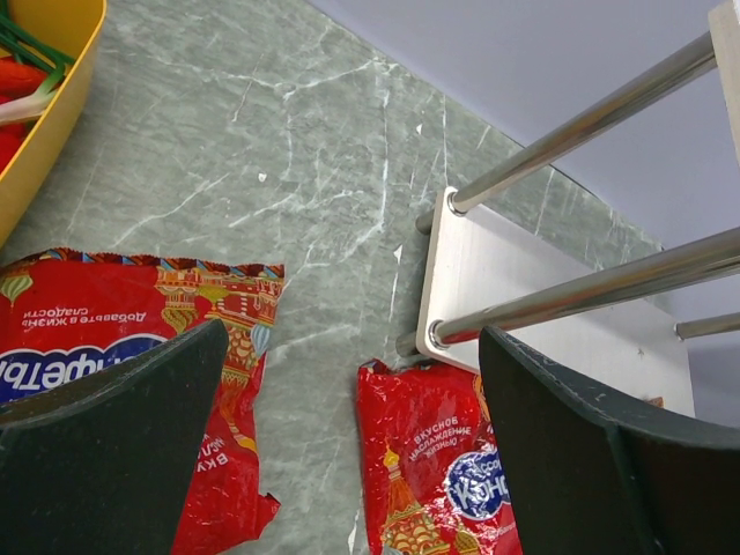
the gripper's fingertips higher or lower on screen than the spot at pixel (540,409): higher
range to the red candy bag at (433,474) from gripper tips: 0.34m
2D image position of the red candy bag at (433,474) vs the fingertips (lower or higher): lower
